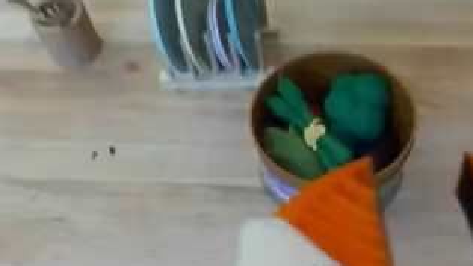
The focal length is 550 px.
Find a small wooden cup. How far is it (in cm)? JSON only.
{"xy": [65, 29], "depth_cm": 59.0}
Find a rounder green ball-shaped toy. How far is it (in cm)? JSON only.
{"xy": [357, 102], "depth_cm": 46.4}
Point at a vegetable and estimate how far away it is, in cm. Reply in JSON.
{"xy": [299, 133], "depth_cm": 49.2}
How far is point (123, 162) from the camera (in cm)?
56.6
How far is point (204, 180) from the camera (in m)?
0.548
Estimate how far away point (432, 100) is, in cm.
58.1
